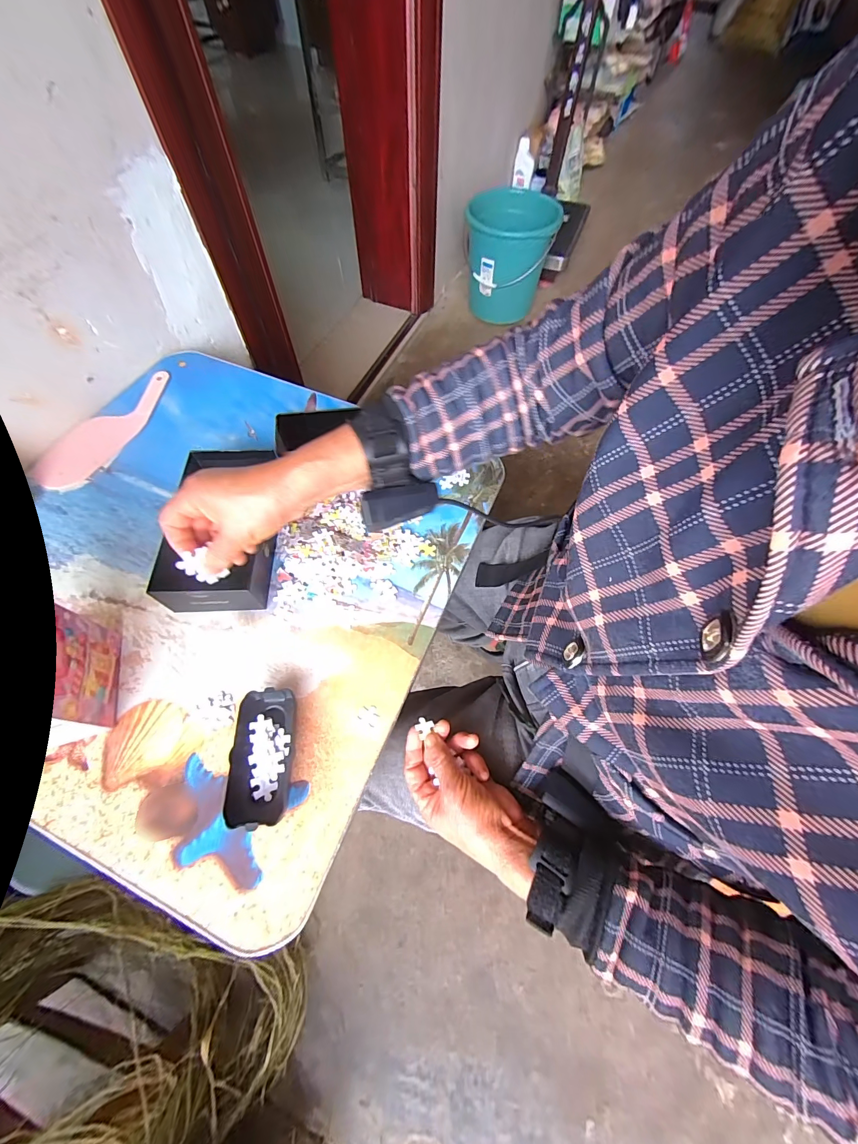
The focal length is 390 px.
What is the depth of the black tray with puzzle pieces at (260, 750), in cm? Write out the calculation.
Endpoints: (269, 688), (252, 829)
Physical size ≈ 12.9 cm
Size in the image = √((269 - 252)² + (829 - 688)²) = 142 px
Distance = focal length · physical size / size in the image = 390 · 12.9 / 142 = 35.4 cm
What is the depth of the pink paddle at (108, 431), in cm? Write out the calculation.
Endpoints: (33, 482), (169, 379)
Physical size ≈ 24.2 cm
Size in the image = √((169 - 33)² + (482 - 379)²) = 171 px
Distance = focal length · physical size / size in the image = 390 · 24.2 / 171 = 55.2 cm
